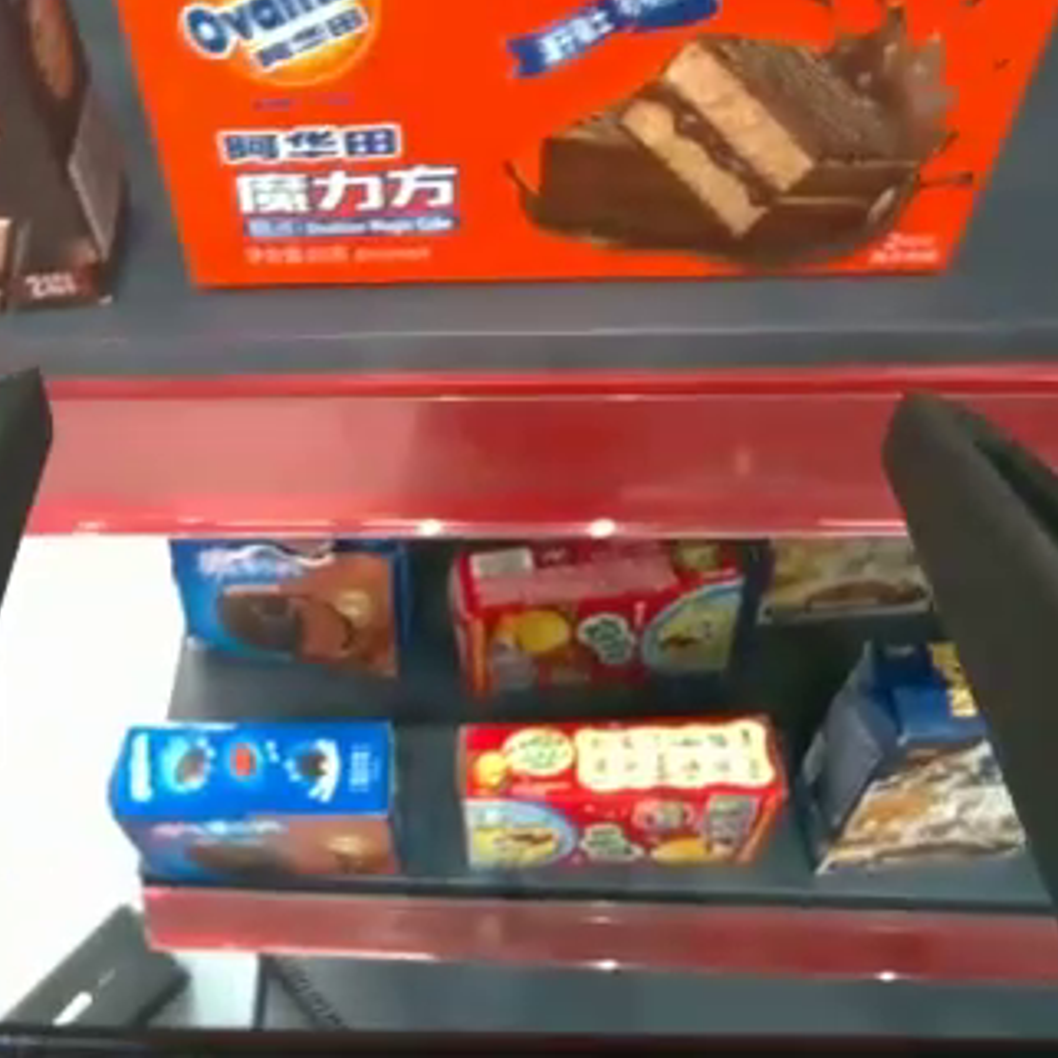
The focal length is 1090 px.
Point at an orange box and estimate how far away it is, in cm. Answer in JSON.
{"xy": [501, 73], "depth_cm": 14.9}
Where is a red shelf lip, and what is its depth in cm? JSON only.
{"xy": [734, 941], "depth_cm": 45.5}
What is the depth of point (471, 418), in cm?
17.6
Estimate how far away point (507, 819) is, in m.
0.433
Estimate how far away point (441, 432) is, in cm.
17.8
